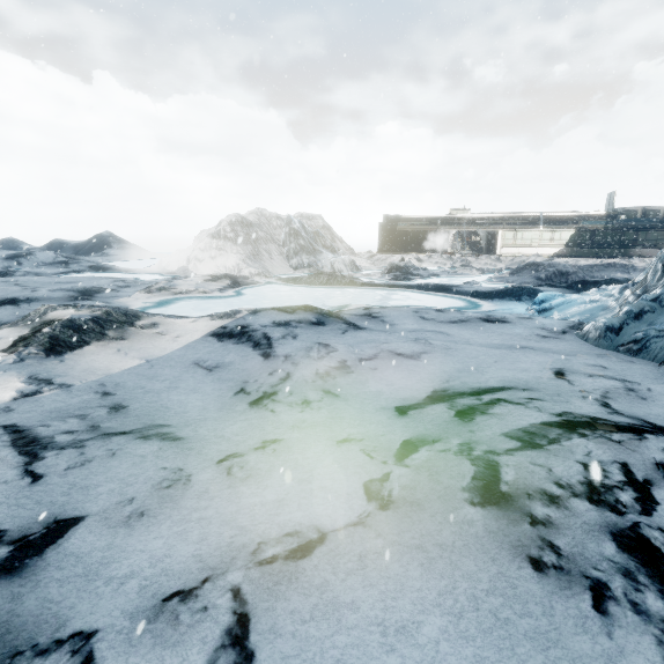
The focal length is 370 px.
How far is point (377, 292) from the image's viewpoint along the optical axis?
23332 mm

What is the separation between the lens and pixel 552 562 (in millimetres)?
3356

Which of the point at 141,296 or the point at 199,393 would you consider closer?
the point at 199,393

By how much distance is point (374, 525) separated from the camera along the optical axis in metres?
3.93

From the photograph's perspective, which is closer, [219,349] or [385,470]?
[385,470]

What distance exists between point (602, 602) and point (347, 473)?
8.82 feet

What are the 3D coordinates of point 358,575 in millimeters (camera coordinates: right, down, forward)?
(239, 2224, 3401)

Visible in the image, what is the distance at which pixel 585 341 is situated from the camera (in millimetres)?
11309

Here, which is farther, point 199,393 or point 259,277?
point 259,277

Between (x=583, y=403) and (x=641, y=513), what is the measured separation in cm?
322

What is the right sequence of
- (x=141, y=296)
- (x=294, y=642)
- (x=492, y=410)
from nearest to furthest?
1. (x=294, y=642)
2. (x=492, y=410)
3. (x=141, y=296)

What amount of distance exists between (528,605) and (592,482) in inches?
68.9

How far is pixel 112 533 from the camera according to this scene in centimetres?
381

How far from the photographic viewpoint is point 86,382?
25.7 ft

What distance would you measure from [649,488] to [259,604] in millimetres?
4198

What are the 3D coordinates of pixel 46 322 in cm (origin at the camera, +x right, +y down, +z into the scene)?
(-801, -28, 1051)

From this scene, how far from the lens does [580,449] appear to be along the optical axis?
4.69 metres

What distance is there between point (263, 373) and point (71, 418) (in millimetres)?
3617

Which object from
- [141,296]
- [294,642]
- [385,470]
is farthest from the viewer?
[141,296]

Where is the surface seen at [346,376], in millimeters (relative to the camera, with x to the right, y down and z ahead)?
(330, 1003, 8358)

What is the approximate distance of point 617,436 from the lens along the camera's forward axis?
16.2ft

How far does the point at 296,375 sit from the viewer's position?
26.8 feet

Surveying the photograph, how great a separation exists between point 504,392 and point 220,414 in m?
5.37
